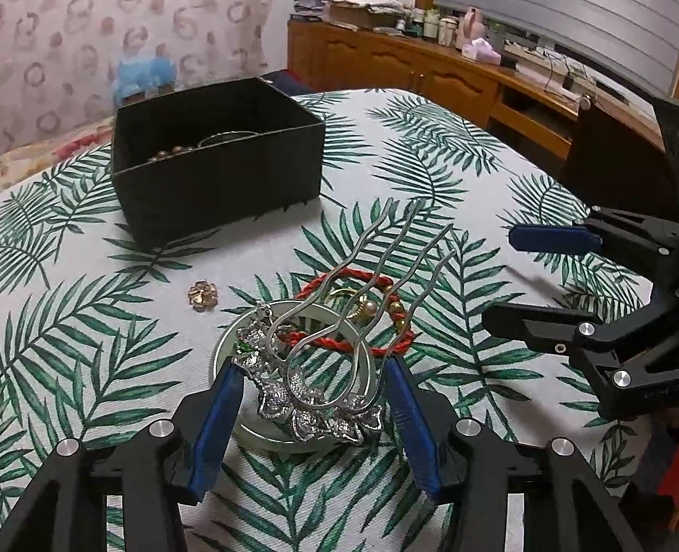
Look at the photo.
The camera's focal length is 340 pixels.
The depth of the point at (266,13) is 163.6cm.
The camera sees the point at (56,298) at a depth of 14.8cm.
Between the point at (230,302) and the point at (334,550), the object deeper in the scene is the point at (230,302).
From where the picture was taken, the point at (443,287) is about 18.9cm away.
